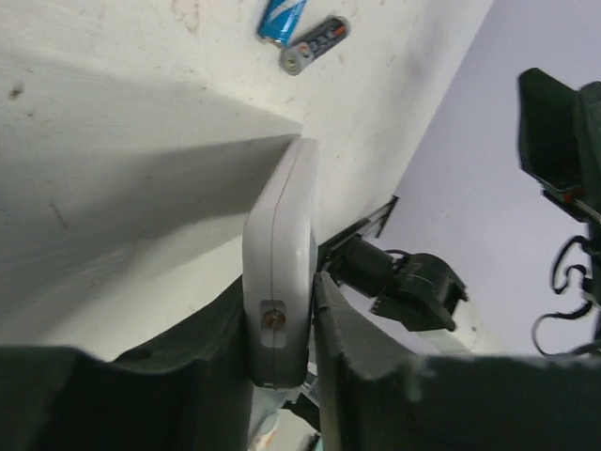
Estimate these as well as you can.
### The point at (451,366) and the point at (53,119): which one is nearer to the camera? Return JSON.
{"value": "point at (451,366)"}

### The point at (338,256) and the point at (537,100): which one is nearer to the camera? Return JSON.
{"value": "point at (537,100)"}

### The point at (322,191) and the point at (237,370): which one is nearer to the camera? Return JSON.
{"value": "point at (237,370)"}

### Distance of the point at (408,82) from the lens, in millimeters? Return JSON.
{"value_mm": 383}

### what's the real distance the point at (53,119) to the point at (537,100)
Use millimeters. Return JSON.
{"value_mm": 303}

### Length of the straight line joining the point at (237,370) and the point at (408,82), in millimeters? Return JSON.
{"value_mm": 351}

